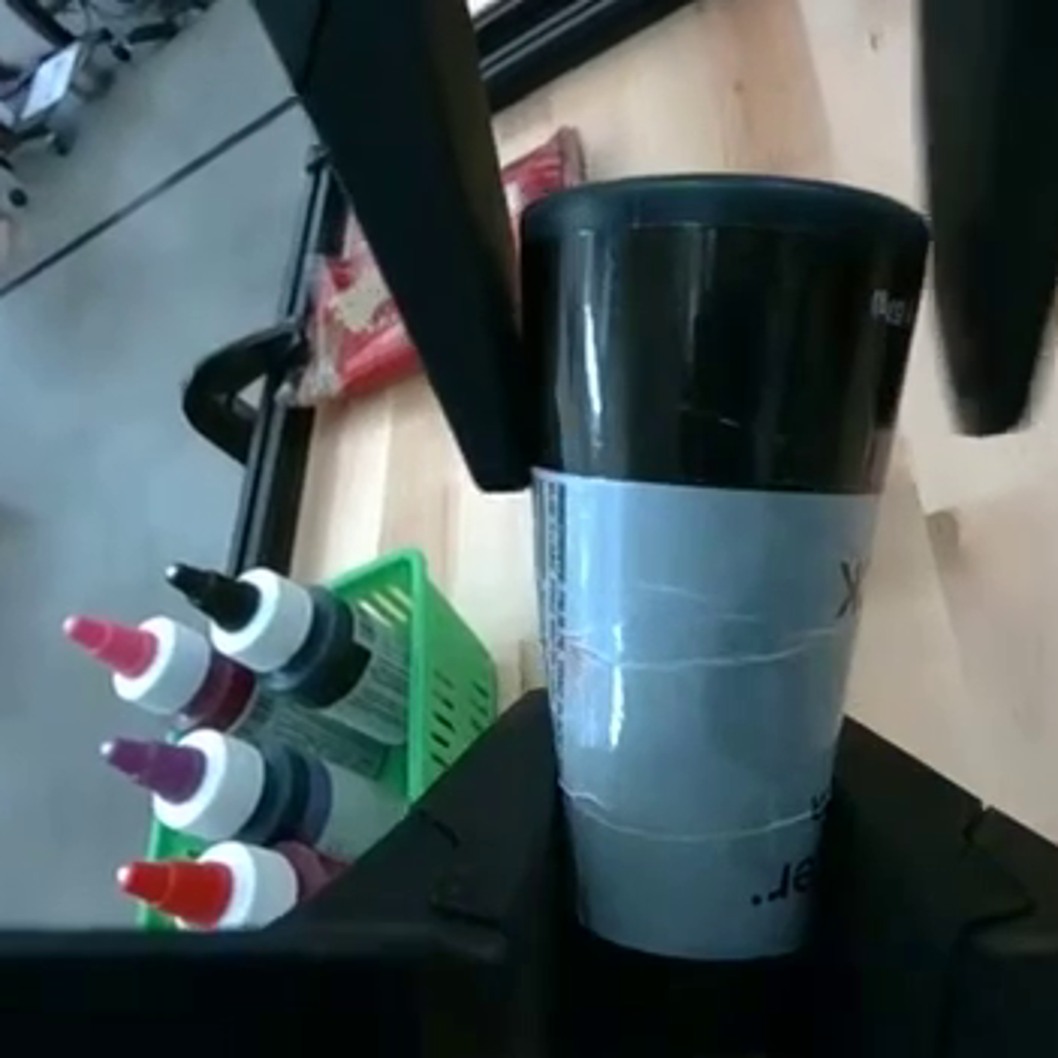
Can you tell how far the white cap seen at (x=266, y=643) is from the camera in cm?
About 27.5 cm.
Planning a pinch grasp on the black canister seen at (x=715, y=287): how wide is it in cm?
About 2.5 cm.
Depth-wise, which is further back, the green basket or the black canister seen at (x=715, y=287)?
The green basket.
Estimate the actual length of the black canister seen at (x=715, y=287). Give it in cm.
About 5.7 cm.
